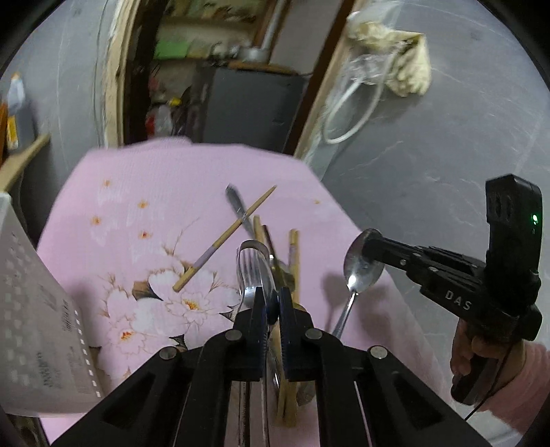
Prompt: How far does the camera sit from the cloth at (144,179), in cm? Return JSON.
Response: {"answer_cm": 25.2}

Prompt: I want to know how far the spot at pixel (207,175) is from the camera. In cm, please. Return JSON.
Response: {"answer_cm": 30.0}

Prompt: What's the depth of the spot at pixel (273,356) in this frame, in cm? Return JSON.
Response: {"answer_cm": 15.9}

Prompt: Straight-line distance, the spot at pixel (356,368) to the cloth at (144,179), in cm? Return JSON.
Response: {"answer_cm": 31.3}

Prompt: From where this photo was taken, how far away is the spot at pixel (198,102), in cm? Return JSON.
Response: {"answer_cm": 92.6}

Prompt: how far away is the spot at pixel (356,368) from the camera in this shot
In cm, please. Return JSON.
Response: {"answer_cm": 6.2}

